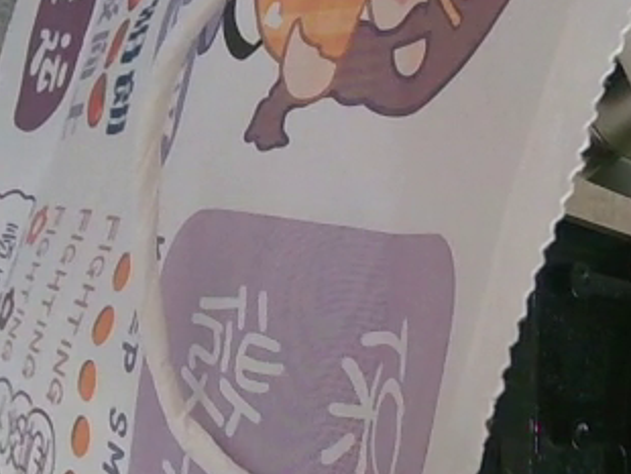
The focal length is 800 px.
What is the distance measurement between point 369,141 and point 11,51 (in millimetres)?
218

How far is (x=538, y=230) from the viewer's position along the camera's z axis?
81 mm

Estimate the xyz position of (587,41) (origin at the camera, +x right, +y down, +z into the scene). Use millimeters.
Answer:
(29, -21, 82)

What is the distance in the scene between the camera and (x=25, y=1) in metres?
0.294

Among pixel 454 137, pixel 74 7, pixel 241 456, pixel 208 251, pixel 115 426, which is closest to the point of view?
pixel 454 137

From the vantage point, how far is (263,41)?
14.1 centimetres

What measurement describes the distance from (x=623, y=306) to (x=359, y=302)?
53 mm

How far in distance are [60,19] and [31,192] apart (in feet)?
0.188

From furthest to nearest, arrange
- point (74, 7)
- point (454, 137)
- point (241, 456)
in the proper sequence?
point (74, 7)
point (241, 456)
point (454, 137)

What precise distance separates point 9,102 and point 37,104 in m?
0.028

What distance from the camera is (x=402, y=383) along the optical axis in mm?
95

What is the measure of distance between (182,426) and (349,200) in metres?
0.051

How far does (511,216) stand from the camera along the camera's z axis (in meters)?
0.085

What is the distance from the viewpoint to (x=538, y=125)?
8.5cm

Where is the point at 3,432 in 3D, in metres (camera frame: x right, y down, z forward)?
(-0.081, 0.051, 0.213)

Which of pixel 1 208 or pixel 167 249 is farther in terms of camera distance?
pixel 1 208

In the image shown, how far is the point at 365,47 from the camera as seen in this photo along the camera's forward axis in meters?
0.118

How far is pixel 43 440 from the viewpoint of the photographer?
192mm

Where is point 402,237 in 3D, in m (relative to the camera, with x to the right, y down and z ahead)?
(0.011, 0.000, 0.101)

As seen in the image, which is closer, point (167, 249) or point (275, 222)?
point (275, 222)

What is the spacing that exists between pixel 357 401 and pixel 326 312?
0.015 meters

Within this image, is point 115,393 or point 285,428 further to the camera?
point 115,393

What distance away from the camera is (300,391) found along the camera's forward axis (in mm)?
113
